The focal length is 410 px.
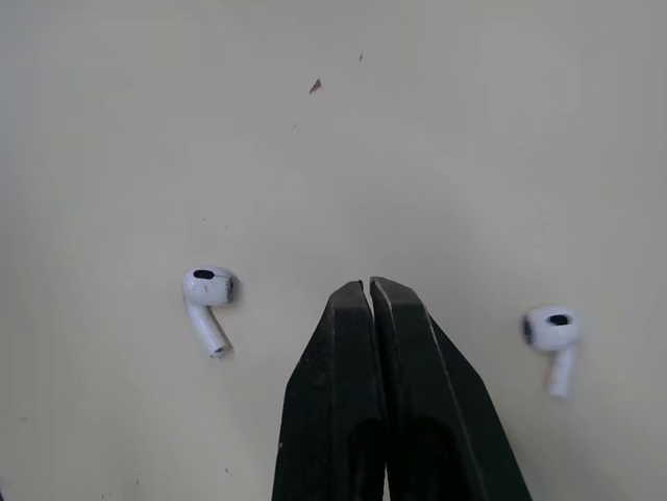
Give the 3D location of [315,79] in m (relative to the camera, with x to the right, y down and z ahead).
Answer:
(-0.009, -0.077, 0.180)

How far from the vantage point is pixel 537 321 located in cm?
12.8

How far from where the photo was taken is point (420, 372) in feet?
0.211

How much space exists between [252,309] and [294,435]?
97mm

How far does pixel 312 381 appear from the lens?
0.214 feet

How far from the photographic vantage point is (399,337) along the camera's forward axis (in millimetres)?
70

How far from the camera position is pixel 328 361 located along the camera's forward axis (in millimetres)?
67

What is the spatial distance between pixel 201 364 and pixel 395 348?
0.108m

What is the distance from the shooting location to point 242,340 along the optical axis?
0.151 meters

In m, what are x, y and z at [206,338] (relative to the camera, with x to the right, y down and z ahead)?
(-0.048, 0.032, 0.152)

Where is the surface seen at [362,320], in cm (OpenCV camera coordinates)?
(0.5, 1.2, 7.4)

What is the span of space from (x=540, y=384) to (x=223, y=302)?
0.370 feet

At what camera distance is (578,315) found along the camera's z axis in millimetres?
130

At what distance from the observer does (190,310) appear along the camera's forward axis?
0.156 metres

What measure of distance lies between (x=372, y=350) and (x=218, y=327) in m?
0.100

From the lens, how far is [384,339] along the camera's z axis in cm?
7.3
